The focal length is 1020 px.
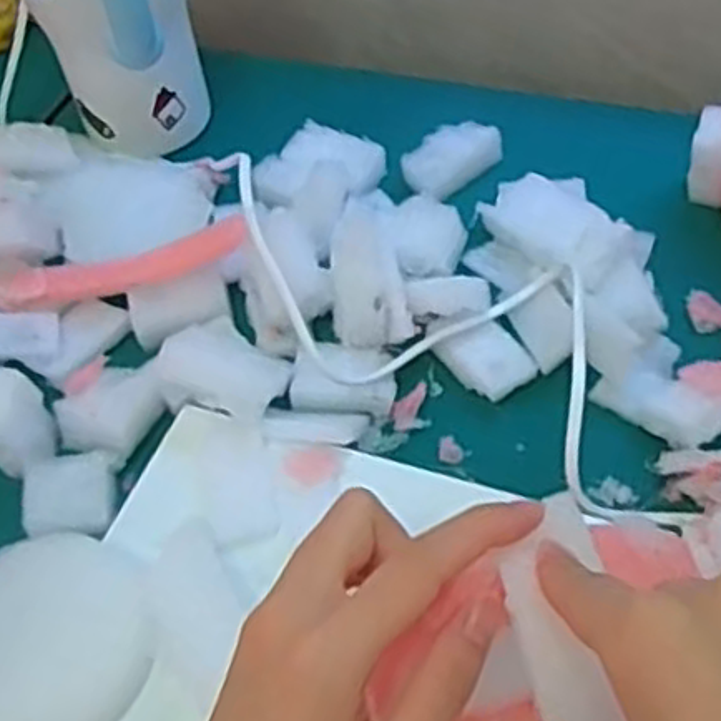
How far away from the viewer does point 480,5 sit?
2.389 ft

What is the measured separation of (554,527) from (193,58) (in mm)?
417

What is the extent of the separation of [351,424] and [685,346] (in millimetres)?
164

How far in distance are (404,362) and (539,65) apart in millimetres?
369

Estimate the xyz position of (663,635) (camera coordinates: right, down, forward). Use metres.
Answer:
(0.062, 0.055, 0.213)

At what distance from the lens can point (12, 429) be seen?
46.2 centimetres

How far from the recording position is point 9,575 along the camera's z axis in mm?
417

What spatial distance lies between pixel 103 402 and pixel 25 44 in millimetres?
265

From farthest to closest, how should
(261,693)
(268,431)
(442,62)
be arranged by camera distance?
(442,62) > (268,431) > (261,693)

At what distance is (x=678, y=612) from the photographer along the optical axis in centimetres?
21.4

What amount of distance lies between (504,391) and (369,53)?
41.9 centimetres

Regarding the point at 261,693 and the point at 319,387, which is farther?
the point at 319,387

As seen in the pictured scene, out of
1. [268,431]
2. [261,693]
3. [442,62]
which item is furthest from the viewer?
[442,62]

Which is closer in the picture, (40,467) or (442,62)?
(40,467)

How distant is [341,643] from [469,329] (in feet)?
0.766

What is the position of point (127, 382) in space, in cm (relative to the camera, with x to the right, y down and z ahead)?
(-10.8, 0.9, 48.4)

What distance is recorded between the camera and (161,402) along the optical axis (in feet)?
1.598

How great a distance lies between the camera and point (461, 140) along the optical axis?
1.821ft

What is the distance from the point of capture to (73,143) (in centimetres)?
58.4

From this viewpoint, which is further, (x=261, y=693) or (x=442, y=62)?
(x=442, y=62)

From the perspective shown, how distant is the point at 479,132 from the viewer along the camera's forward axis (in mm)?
561

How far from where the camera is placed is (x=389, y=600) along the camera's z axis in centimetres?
28.1

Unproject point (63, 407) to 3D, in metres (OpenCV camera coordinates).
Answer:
(-0.135, 0.020, 0.480)
